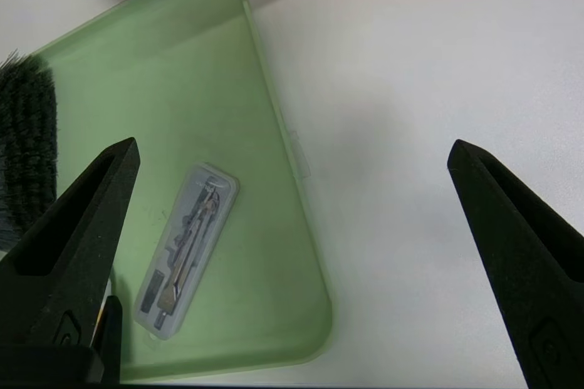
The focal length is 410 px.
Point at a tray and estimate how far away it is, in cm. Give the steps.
Location: (160, 73)
Edges: (125, 2), (234, 369)
Size in pixels = √((234 - 125)² + (369 - 2)²) = 383 px
Actual size ≈ 27.3 cm
Depth = focal length × actual size / size in pixels = 410 × 27.3 / 383 = 29.2 cm
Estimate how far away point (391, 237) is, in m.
0.241
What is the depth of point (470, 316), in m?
0.226
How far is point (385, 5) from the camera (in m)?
0.240
